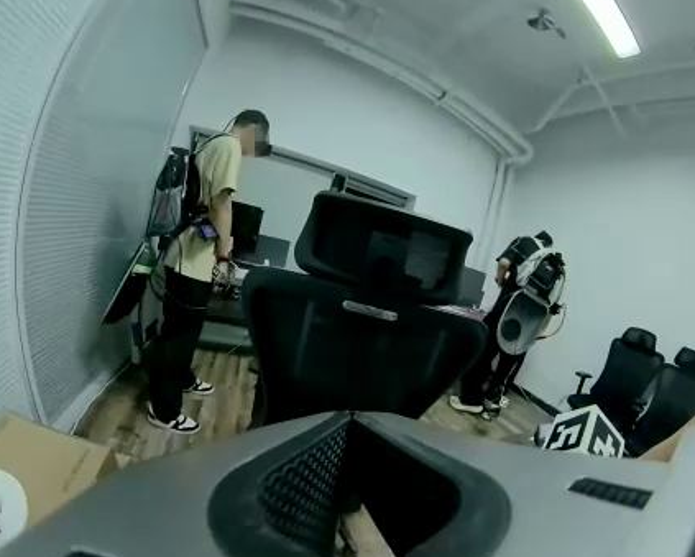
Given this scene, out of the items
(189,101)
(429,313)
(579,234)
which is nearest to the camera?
(429,313)

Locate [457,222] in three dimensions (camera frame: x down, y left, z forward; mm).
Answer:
(-611, -1181, 2521)

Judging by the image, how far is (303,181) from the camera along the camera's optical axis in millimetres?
2077

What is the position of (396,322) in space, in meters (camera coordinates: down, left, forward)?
(0.079, -0.087, 0.431)

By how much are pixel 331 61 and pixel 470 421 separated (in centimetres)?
318.6

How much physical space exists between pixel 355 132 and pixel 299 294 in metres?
2.062

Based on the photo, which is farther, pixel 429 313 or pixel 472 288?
pixel 472 288

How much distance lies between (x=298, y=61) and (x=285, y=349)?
232.5cm

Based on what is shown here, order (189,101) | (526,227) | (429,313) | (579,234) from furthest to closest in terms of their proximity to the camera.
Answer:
(526,227)
(579,234)
(189,101)
(429,313)

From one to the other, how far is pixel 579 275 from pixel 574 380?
1017 mm

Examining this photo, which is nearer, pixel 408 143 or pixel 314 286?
pixel 314 286

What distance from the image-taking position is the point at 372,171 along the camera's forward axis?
85.07 inches

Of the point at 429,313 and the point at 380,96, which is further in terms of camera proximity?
the point at 380,96

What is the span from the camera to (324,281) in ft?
1.421

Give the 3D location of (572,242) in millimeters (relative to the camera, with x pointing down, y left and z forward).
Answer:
(-384, -2233, 1959)

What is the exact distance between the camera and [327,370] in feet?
1.633

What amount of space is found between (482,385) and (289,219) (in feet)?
7.055

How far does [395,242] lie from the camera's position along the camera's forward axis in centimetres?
36.4

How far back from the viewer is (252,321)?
49.7 cm

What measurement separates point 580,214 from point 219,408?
3.423 meters

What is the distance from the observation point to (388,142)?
6.986ft

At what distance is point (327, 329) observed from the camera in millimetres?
462

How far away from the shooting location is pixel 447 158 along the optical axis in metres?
2.341
